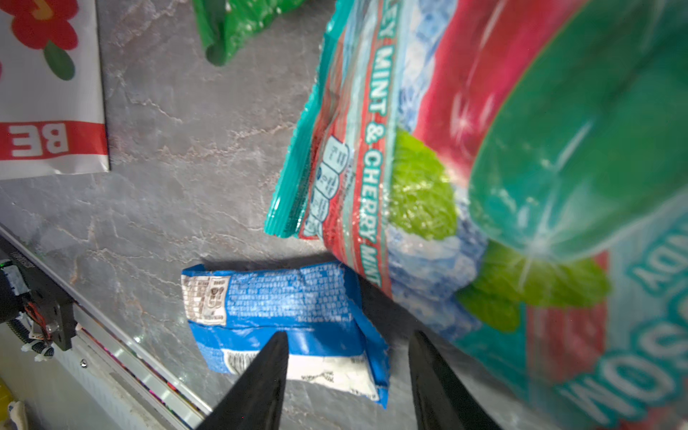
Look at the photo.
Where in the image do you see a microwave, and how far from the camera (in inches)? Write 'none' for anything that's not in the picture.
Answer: none
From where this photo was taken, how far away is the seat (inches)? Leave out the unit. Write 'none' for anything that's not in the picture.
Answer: none
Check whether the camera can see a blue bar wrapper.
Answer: Yes
